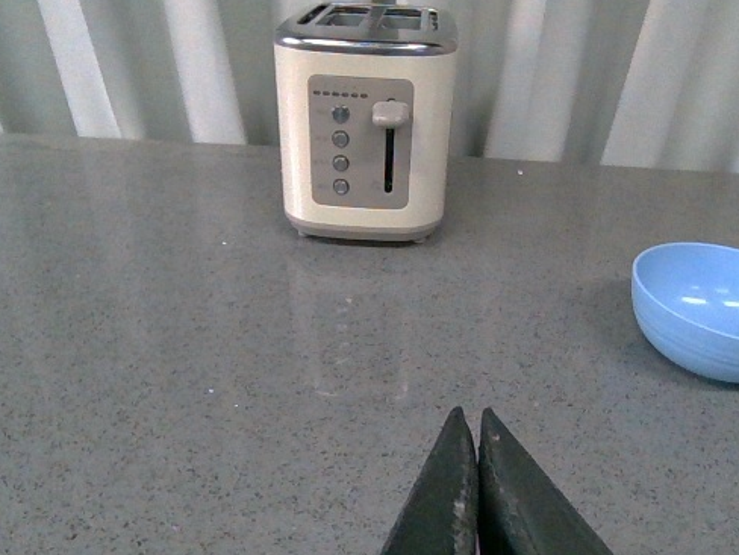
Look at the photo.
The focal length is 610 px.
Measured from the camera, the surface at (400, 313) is 46.6 centimetres away.
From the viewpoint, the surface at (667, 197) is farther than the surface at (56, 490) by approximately 37.4 centimetres.
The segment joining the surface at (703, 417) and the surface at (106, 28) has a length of 77.4 centimetres.
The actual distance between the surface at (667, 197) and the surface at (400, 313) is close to 41.2 centimetres.
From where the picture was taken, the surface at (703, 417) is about 36.3 centimetres away.
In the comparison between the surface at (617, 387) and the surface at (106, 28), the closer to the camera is the surface at (617, 387).
